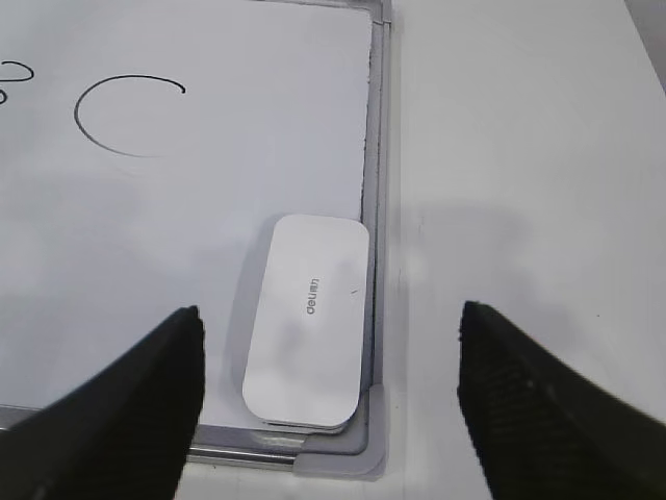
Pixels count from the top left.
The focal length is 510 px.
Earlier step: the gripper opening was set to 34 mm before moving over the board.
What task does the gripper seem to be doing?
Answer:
Wiping a whiteboard clean
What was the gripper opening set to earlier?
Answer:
It was set to 34 mm.
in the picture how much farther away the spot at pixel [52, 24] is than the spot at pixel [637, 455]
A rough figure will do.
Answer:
Depth difference is 418 mm.
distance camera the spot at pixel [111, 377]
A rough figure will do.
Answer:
I'd say 87 mm.
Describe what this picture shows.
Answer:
Two dark gripper fingers are above a whiteboard with a grey frame, which has some black marks drawn on it and a white rounded block resting near one corner, all on a pale surface.
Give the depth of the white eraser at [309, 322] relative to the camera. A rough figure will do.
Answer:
I'd say 283 mm.
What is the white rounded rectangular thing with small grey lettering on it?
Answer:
It looks like a whiteboard eraser.
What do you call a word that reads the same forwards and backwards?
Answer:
A palindrome
